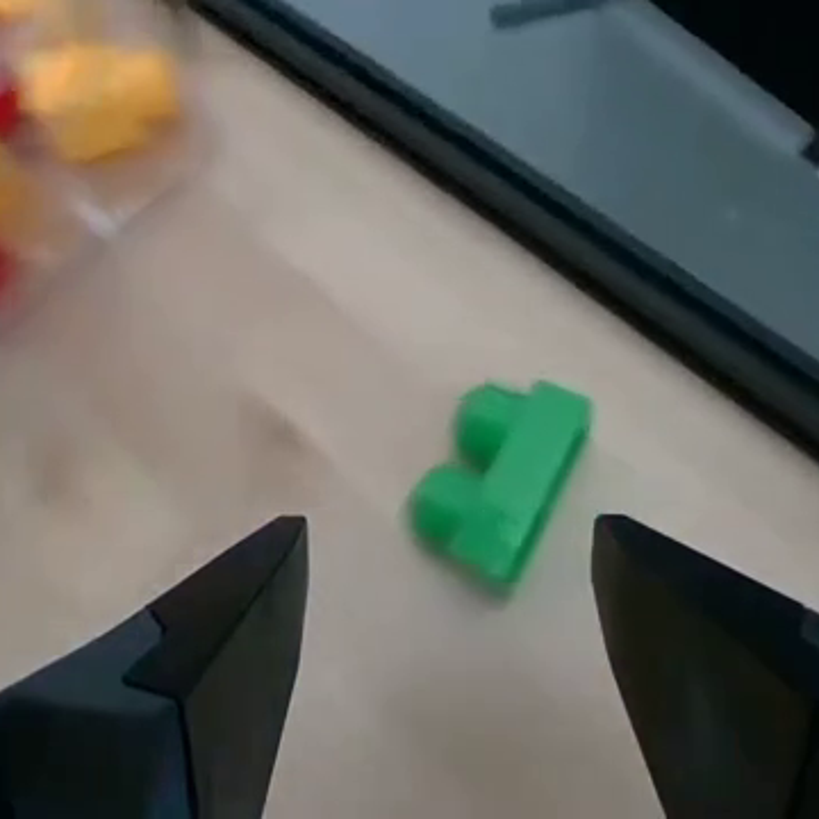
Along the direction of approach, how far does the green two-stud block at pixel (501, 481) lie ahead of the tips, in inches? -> To be level with the green two-stud block at pixel (501, 481), the gripper must still advance 4.2 inches.
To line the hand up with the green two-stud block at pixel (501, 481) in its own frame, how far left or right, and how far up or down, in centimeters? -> In the tool frame, pointing the fingers straight at the green two-stud block at pixel (501, 481) calls for a shift of 2.5 centimeters right and 4.3 centimeters down.
